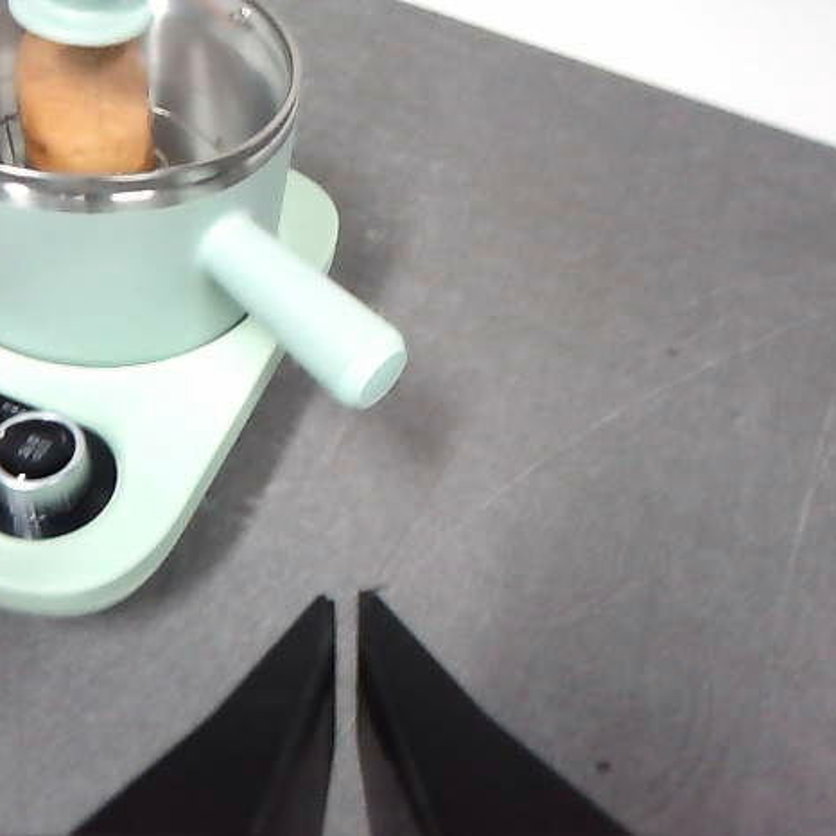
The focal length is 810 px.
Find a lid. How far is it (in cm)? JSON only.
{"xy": [212, 54], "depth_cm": 33.2}
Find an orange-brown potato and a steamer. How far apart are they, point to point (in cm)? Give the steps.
Orange-brown potato: pixel (81, 106), depth: about 29.8 cm
Steamer: pixel (97, 252), depth: about 28.2 cm
Gap in the image plane: about 5.8 cm
Depth gap = 29.8 - 28.2 = 1.6 cm
Distance = sqrt(gap in the image plane^2 + depth gap^2) = sqrt(5.8^2 + 1.6^2) = 6.0 cm
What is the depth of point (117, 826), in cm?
6.8
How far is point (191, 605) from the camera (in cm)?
33.6
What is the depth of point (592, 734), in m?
0.33
